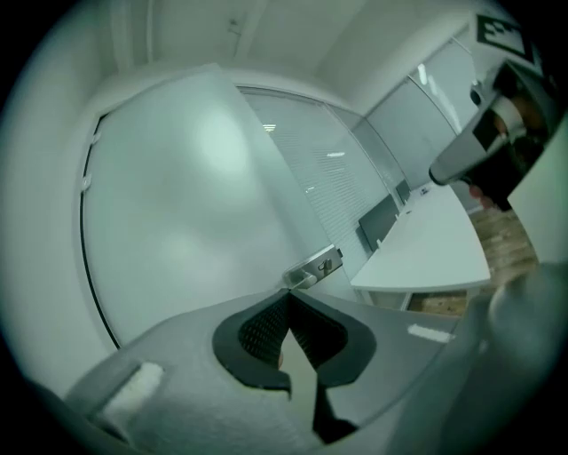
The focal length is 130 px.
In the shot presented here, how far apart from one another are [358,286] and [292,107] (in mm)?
1355

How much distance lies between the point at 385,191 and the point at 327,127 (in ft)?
2.78

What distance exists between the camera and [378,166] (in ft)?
4.12

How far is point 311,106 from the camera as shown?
1085 millimetres

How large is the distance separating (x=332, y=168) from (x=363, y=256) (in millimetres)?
617

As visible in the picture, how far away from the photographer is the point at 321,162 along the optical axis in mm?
824

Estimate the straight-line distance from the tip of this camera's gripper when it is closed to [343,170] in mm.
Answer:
1027

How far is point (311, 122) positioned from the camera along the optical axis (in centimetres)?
94.6

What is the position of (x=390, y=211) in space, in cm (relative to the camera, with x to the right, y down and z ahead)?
(91.6, -11.7, 97.6)

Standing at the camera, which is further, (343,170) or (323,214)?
(343,170)

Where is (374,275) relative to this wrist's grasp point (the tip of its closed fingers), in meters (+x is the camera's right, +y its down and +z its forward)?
(0.428, 0.191, 0.444)

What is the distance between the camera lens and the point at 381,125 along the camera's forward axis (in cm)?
170.5

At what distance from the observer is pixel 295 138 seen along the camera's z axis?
2.565 feet

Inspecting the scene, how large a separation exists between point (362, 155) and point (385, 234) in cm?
85.5

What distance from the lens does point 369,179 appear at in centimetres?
106.4

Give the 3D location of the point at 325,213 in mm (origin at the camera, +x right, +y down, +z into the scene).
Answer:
(219, -63, 702)

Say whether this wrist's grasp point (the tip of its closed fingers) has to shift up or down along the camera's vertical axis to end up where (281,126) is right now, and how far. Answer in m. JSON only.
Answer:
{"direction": "up", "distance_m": 0.703}

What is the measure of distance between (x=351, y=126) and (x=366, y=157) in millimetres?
557

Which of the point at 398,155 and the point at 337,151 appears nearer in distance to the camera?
the point at 337,151

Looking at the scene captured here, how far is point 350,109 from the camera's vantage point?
167.0 cm

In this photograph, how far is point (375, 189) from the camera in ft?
3.49

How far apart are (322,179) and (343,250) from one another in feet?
1.43

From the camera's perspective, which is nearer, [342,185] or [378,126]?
[342,185]

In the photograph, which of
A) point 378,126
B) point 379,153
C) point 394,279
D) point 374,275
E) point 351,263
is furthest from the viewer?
point 378,126

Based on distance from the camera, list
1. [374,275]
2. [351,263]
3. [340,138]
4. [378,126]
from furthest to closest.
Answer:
[378,126]
[340,138]
[351,263]
[374,275]

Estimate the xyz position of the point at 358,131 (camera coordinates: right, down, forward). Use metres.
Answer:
(0.981, -1.248, 1.421)
